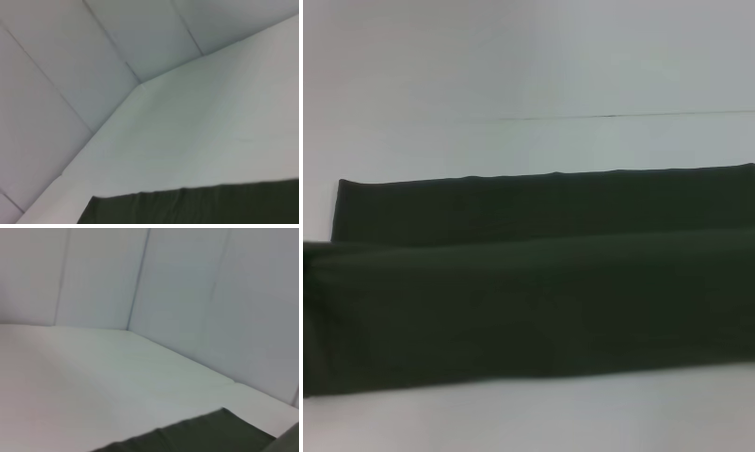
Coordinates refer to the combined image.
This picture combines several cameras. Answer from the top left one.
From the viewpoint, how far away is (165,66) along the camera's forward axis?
1.28 meters

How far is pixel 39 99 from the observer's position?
105.8 centimetres

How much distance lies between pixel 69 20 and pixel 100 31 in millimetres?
153

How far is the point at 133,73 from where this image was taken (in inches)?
55.56

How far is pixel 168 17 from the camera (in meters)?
1.12

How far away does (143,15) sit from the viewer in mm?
1168

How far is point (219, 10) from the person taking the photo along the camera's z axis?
3.313 feet

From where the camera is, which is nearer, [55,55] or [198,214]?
[198,214]

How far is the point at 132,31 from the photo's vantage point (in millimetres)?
1249

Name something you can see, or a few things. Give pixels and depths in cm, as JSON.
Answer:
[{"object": "shirt", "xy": [196, 205], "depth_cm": 47.2}]

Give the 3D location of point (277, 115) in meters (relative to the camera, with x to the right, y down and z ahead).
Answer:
(0.238, 0.005, 0.543)

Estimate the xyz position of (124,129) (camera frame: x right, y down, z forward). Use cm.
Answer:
(-10.0, 5.8, 101.8)

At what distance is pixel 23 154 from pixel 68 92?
307mm

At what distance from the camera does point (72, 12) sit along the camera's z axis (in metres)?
1.25

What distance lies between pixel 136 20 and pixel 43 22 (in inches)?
14.60

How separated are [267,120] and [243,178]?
0.488 ft

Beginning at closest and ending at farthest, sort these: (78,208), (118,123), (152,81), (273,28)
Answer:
(78,208) < (273,28) < (118,123) < (152,81)

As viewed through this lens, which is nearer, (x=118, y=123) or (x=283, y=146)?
(x=283, y=146)
